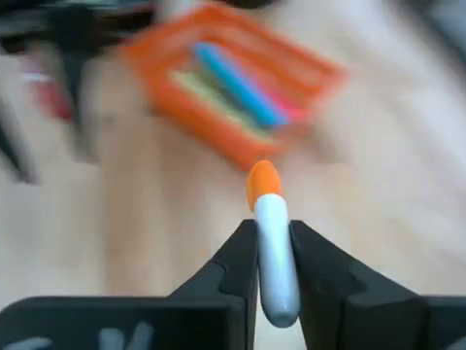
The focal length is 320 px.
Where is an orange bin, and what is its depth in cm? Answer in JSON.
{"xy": [298, 76], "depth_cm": 28.2}
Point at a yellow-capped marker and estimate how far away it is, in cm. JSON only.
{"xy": [266, 200], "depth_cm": 11.0}
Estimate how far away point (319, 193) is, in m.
0.259
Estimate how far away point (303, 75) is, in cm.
27.8
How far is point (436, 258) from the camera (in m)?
0.236
